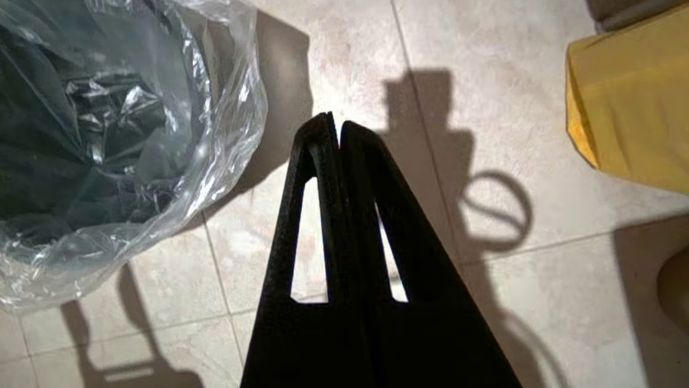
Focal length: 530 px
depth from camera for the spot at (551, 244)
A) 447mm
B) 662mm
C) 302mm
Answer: B
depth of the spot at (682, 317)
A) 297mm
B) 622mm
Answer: B
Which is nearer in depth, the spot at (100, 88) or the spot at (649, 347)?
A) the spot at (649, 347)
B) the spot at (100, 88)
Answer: B
